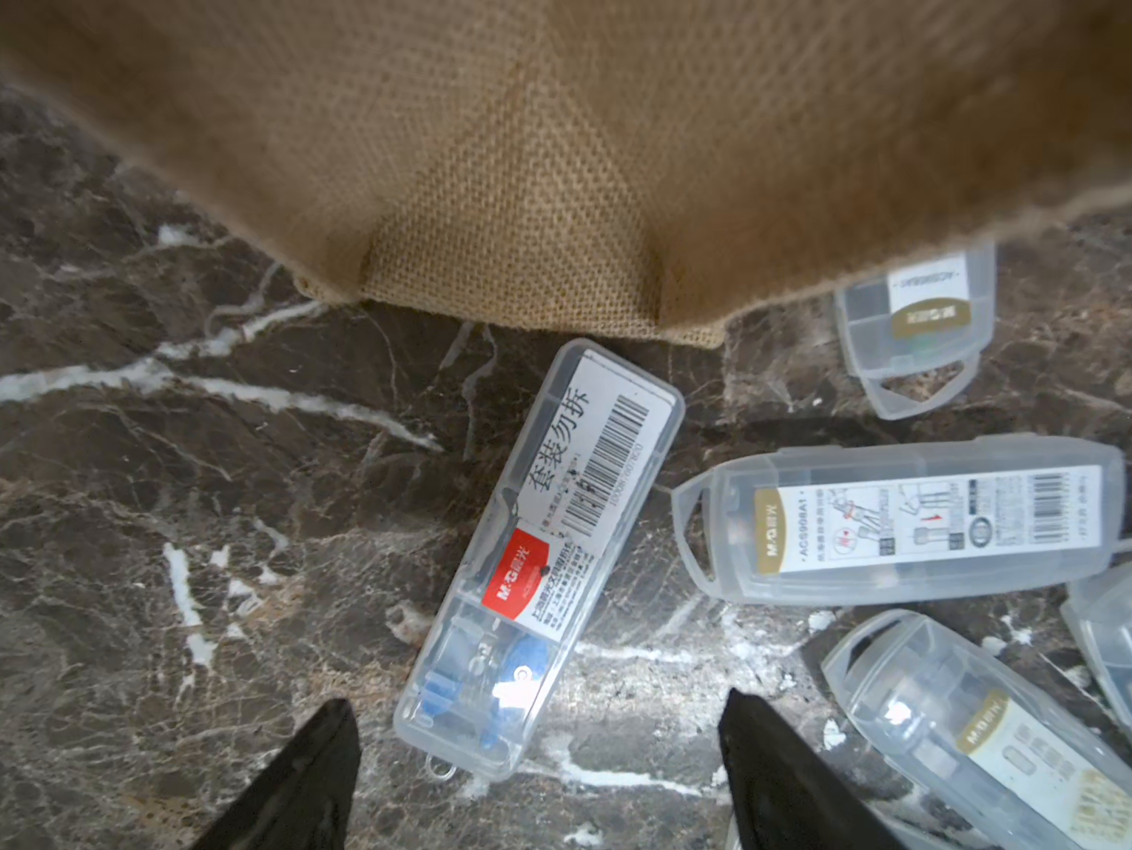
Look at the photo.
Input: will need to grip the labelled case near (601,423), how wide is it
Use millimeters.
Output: 40 millimeters
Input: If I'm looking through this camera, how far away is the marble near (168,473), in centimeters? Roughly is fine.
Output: Somewhere near 16 centimeters.
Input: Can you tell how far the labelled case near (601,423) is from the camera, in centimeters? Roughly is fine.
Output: The depth is 14 centimeters.
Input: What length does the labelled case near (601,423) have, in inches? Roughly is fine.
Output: Probably 5 inches.
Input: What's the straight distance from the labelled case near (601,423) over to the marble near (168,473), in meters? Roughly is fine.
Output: Around 0.14 meters, point to point.
